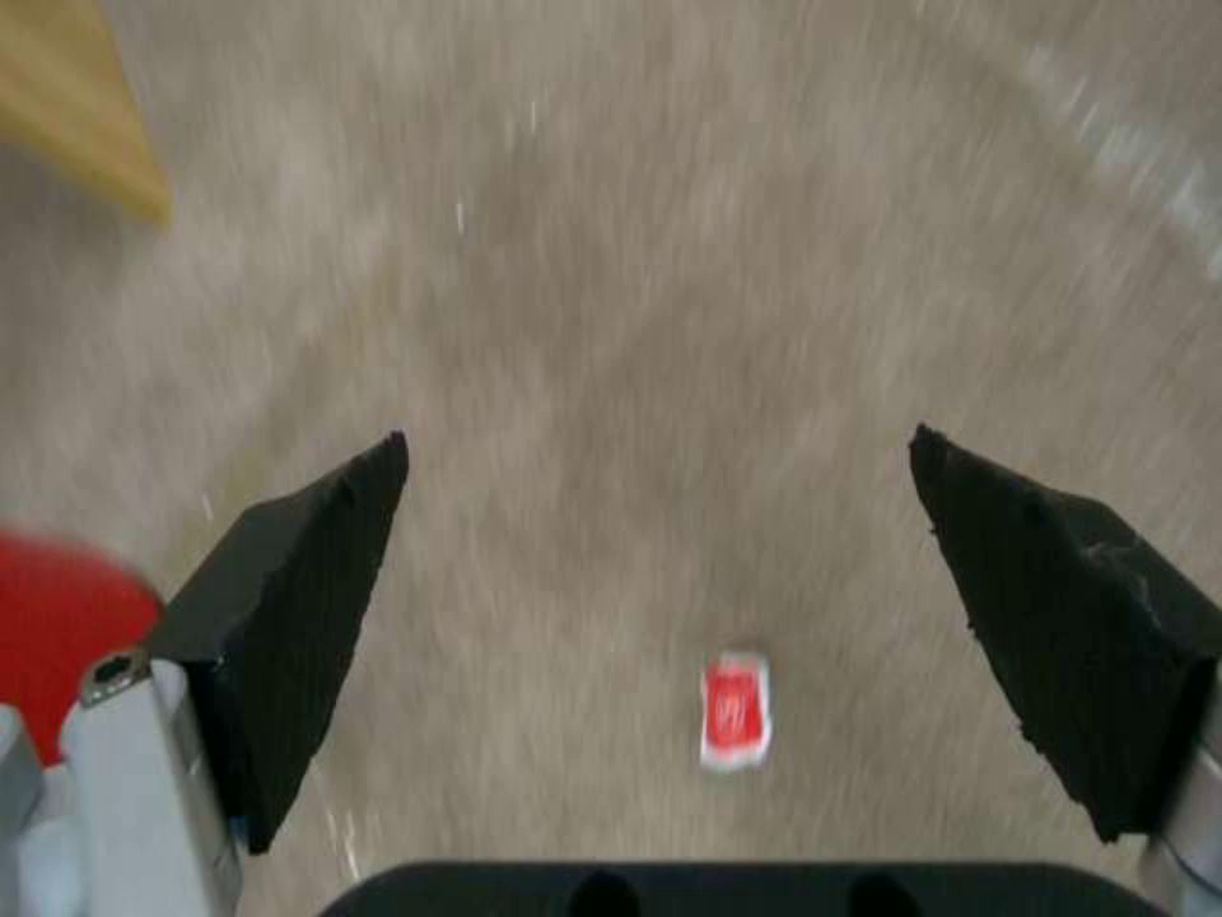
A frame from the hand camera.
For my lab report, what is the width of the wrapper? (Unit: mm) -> Around 40 millimetres
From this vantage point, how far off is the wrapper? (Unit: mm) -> Around 373 millimetres
